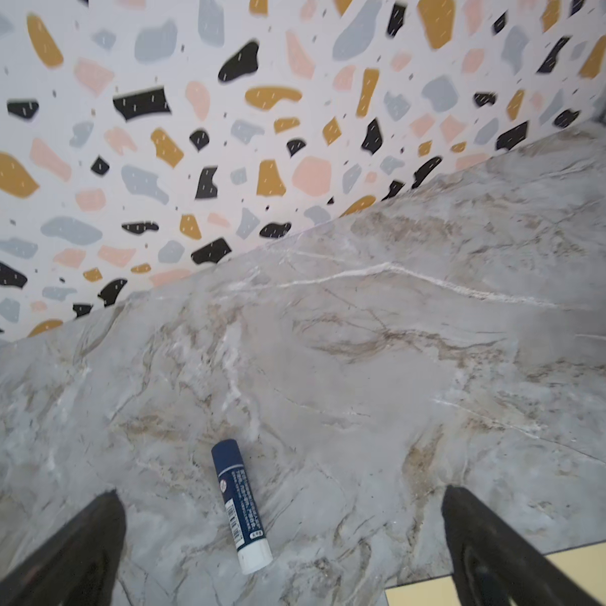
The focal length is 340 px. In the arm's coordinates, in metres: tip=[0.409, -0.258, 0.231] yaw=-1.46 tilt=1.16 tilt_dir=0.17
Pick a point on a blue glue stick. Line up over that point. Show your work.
Blue glue stick: pixel (255, 556)
Spot straight below the gripper: (322, 581)
Error right in the image ≈ -0.049 m
Error up in the image ≈ 0.013 m
Image right, in the arm's axes = (cos(yaw), sin(yaw)) = (cos(-1.46), sin(-1.46)) = (0.111, -0.994)
Image up, in the arm's axes = (-sin(yaw), cos(yaw)) = (0.994, 0.111)
Move = error right * image right + error up * image up = -0.049 * (0.111, -0.994) + 0.013 * (0.994, 0.111) = (0.007, 0.050) m
Goal = tip + move = (0.409, -0.258) + (0.007, 0.050) = (0.416, -0.208) m
Distance to move = sqrt(0.007^2 + 0.050^2) = 0.050 m
Lined up to begin with (within 0.02 m)? 0.050 >= 0.02, so no
